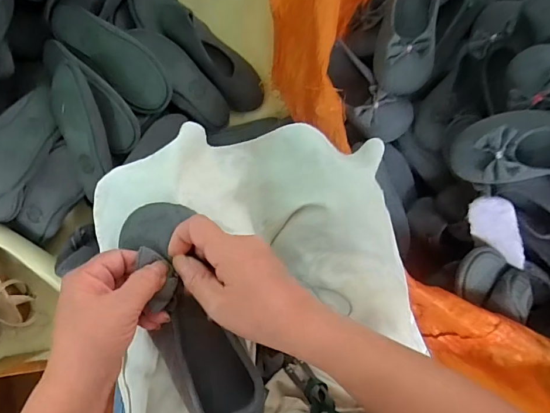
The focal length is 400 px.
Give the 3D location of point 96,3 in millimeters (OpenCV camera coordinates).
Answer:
(-328, -365, 757)

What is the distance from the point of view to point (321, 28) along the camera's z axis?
0.72m

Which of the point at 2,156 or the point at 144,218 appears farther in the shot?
the point at 2,156

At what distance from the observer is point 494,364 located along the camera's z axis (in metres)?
0.74

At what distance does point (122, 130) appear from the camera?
696 mm

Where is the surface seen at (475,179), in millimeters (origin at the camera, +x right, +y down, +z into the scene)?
(296, -35, 644)

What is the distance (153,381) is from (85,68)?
1.754 ft

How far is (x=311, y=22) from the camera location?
735 millimetres

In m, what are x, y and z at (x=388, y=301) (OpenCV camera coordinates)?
(0.118, 0.104, 0.432)

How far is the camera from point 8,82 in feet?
2.54

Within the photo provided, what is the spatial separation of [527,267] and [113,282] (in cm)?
70.8

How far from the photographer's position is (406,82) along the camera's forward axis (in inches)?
29.93

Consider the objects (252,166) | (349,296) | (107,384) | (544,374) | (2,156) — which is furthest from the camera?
(544,374)

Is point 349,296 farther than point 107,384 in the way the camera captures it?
Yes

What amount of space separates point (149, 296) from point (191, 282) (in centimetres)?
3.4

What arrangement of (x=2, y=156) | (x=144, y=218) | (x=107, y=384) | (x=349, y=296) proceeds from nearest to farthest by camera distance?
(x=107, y=384) < (x=144, y=218) < (x=349, y=296) < (x=2, y=156)

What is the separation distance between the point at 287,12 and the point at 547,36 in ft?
1.34

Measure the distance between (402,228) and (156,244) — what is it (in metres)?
0.56

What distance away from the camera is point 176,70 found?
787 millimetres

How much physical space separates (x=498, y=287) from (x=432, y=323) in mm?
126

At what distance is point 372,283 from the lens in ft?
1.39

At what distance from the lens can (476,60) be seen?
0.74 m

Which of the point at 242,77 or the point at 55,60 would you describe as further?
the point at 242,77
